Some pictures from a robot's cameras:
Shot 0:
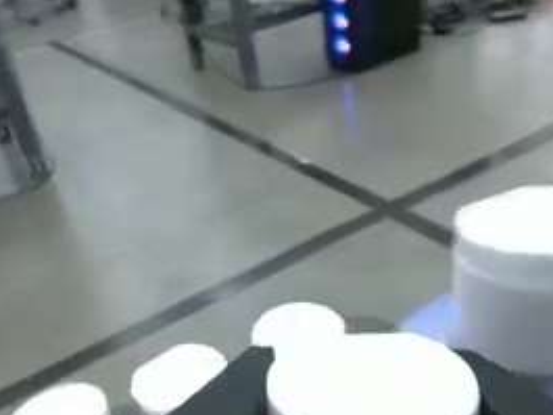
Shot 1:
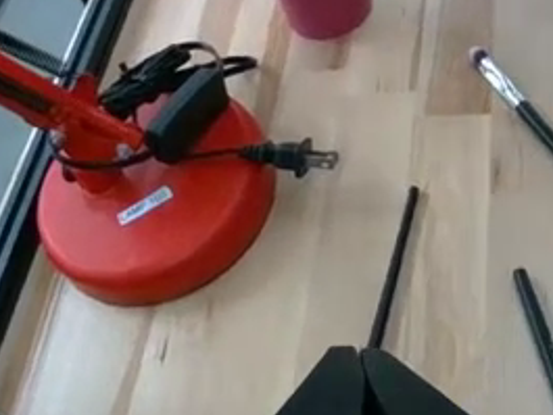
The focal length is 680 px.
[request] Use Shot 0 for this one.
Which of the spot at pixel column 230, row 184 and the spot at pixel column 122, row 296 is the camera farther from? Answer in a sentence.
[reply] The spot at pixel column 230, row 184 lies farther out.
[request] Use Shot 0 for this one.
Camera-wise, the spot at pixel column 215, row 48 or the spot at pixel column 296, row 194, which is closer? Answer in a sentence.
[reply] The spot at pixel column 296, row 194 is closer to the camera.
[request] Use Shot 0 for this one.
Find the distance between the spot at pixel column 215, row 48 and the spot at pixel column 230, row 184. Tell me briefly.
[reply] roughly 1.66 meters
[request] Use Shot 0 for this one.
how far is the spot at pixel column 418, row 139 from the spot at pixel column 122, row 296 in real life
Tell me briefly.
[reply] About 1.31 meters apart.
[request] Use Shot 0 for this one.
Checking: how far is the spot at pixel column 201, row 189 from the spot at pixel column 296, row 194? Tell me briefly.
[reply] Estimated: 0.38 meters.
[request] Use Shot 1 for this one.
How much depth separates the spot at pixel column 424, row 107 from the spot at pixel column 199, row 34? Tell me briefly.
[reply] By about 0.10 meters.
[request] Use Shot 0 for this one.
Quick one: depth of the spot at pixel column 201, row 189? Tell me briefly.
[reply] Depth: 2.52 meters.
